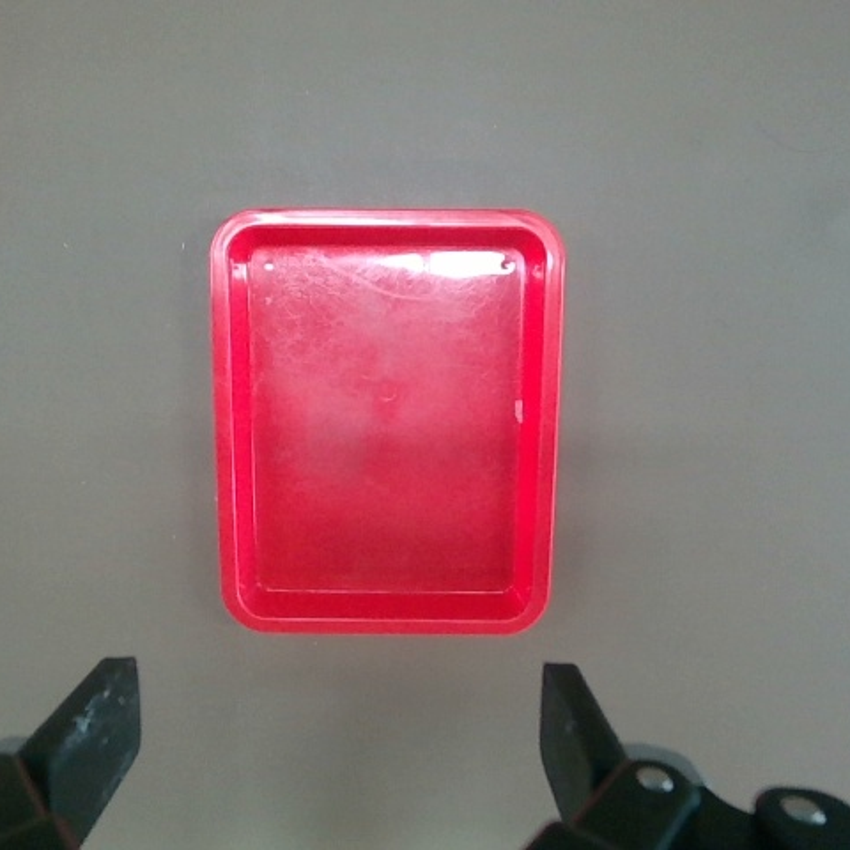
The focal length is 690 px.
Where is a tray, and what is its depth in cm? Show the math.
Location: (390, 337)
Opposite edges: (384, 630), (388, 211)
Span in the image = sqrt((388 - 384)^2 + (630 - 211)^2) = 419 px
Physical span ≈ 33.0 cm
Distance = focal length * physical span / span in the image = 690 * 33.0 / 419 = 54.3 cm
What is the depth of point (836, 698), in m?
0.593
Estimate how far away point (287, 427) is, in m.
0.560
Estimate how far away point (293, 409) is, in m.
0.558
